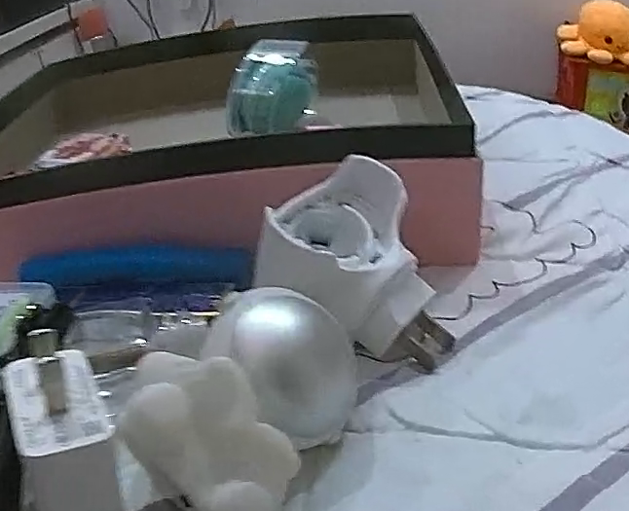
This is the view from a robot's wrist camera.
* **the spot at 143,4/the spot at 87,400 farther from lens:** the spot at 143,4
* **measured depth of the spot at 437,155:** 0.21 meters
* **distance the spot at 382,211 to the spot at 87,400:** 0.12 meters
